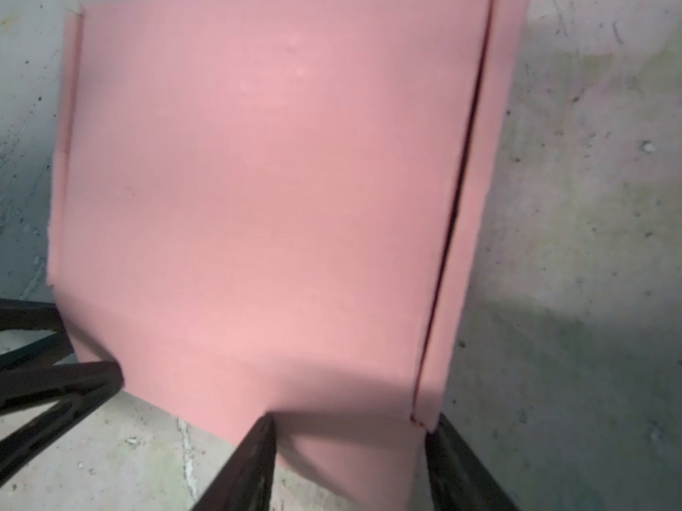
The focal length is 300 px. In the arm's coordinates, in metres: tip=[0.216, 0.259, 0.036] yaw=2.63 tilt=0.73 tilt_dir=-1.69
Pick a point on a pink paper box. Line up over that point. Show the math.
Pink paper box: pixel (273, 172)
Where the gripper would land: (343, 429)
Gap right in the picture: about -0.011 m
Gap up in the picture: about 0.071 m
Picture right, in the arm's axes = (cos(yaw), sin(yaw)) = (cos(2.63), sin(2.63)) = (-0.872, 0.490)
Picture up, in the arm's axes = (-sin(yaw), cos(yaw)) = (-0.490, -0.872)
Move = gap right * picture right + gap up * picture up = -0.011 * (-0.872, 0.490) + 0.071 * (-0.490, -0.872) = (-0.025, -0.067) m
Goal = tip + move = (0.216, 0.259) + (-0.025, -0.067) = (0.191, 0.192) m
Distance to move = sqrt((-0.025)^2 + (-0.067)^2) = 0.072 m
Lined up before the move (within 0.02 m)? 0.072 >= 0.02, so no
